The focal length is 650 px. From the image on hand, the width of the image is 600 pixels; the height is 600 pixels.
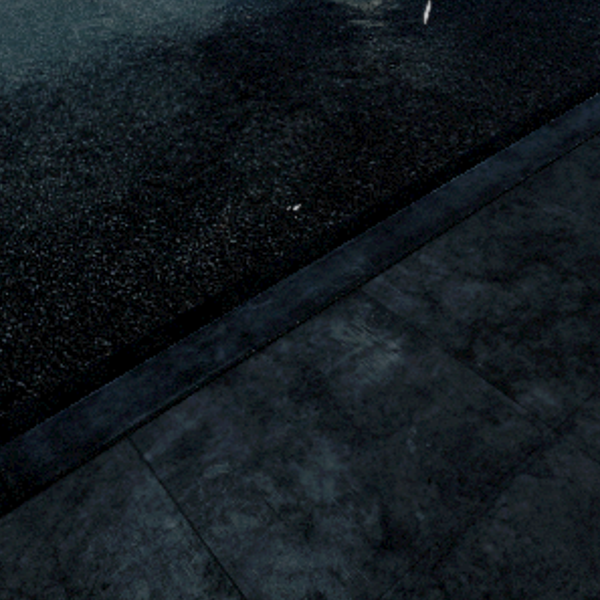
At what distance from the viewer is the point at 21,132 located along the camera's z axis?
18.9 ft

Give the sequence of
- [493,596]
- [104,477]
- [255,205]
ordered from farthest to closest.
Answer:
[255,205] → [104,477] → [493,596]

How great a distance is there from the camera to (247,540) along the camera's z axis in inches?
100

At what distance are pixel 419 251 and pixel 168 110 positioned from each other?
10.5ft

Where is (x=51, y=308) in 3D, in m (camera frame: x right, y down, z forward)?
(-1.49, 0.04, 4.04)

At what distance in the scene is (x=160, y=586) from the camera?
2466 millimetres

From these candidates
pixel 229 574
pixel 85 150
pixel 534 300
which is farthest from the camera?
pixel 85 150

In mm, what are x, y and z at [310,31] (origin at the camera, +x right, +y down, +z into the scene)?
(121, -2931, 6877)

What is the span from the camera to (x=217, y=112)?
570 centimetres

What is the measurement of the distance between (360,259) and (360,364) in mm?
745

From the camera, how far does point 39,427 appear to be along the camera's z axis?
3029 mm

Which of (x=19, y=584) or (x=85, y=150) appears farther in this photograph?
(x=85, y=150)

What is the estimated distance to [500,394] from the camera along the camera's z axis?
289 centimetres

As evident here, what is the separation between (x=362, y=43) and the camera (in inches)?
257

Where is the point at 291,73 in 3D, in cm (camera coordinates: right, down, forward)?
(-7, -219, 614)

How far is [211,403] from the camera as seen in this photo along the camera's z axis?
305 centimetres

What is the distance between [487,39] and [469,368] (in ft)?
15.0

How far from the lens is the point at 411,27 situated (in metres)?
6.72

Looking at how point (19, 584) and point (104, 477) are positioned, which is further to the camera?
point (104, 477)

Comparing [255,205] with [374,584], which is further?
[255,205]

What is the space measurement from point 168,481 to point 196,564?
39cm

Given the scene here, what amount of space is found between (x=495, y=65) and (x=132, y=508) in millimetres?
5062

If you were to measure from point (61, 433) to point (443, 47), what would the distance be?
5174 mm
